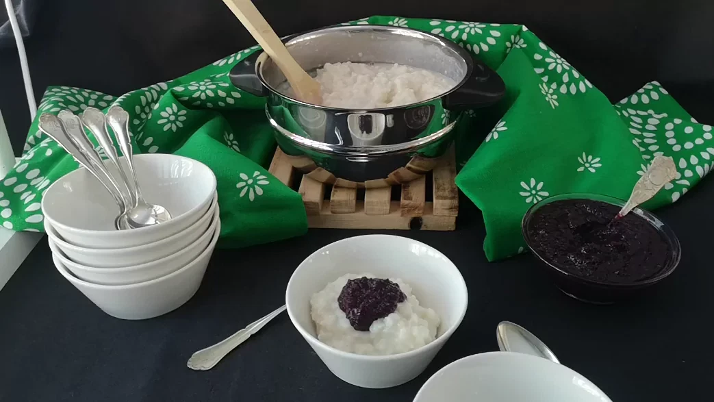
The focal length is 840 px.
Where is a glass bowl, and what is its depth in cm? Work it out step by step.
Position in the image: (593, 285)
Edges: (529, 248), (676, 266)
Size in pixels = sqrt((676 - 529)^2 + (266 - 248)^2) = 148 px
True size: about 13.1 cm
Distance from the camera = focal length * true size / size in pixels = 840 * 13.1 / 148 = 74.4 cm
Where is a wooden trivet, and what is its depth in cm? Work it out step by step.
Position in the image: (377, 199)
Edges: (272, 174), (457, 205)
Size in pixels = sqrt((457 - 272)^2 + (205 - 174)^2) = 188 px
True size: about 19.2 cm
Distance from the camera = focal length * true size / size in pixels = 840 * 19.2 / 188 = 85.8 cm
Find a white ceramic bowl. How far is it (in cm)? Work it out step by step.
Position in the image: (383, 265)
Edges: (288, 306), (467, 296)
Size in pixels = sqrt((467 - 288)^2 + (306 - 296)^2) = 179 px
True size: about 15.5 cm
Distance from the camera = focal length * true size / size in pixels = 840 * 15.5 / 179 = 72.7 cm
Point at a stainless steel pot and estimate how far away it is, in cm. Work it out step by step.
Position in the image: (369, 130)
Edges: (238, 87), (502, 96)
Size in pixels = sqrt((502 - 238)^2 + (96 - 87)^2) = 264 px
True size: about 26.4 cm
Distance from the camera = focal length * true size / size in pixels = 840 * 26.4 / 264 = 84.0 cm
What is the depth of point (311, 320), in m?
0.71
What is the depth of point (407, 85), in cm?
88.5
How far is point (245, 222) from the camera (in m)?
0.82
